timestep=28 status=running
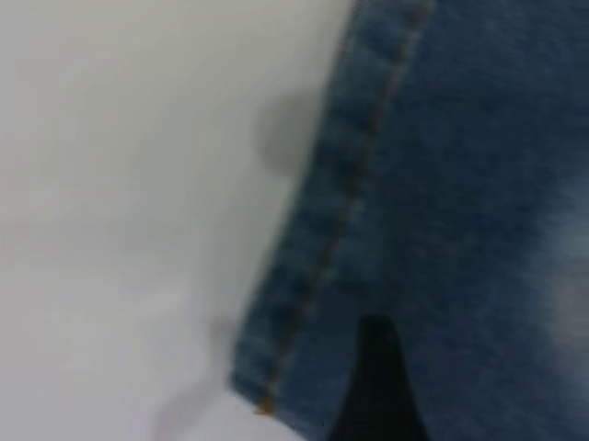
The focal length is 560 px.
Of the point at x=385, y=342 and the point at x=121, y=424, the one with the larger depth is the point at x=121, y=424.
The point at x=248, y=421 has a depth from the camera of 17.3 cm.
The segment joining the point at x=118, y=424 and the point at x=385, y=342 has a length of 10.4 cm.
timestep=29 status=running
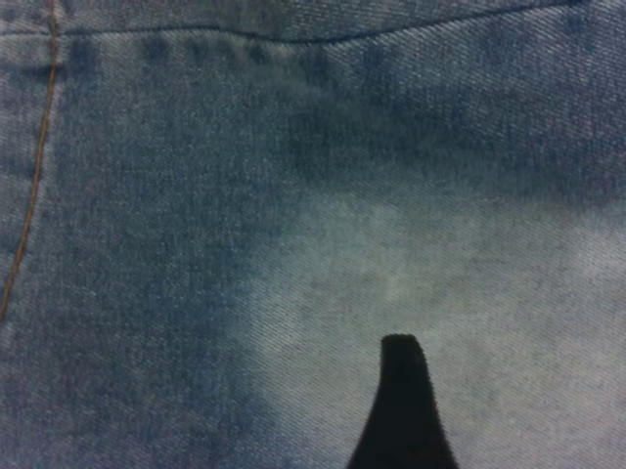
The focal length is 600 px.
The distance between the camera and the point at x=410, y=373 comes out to 10.7 cm.
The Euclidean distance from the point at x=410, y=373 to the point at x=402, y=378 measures 0.2 cm.
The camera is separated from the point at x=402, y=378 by 10.6 cm.
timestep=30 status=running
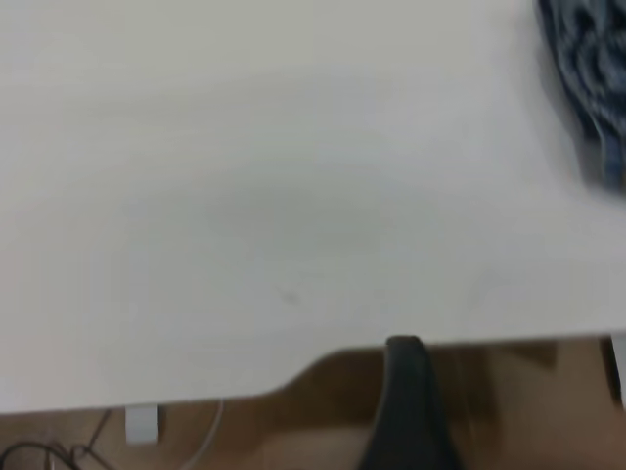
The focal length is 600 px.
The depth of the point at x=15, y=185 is 44.1 cm.
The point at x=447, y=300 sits 39.0 cm from the camera.
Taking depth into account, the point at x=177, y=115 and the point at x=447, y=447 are 40.6 cm apart.
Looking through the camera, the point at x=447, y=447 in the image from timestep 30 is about 8.8 cm away.
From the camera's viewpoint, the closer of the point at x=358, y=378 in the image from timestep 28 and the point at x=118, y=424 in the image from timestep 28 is the point at x=358, y=378 in the image from timestep 28.
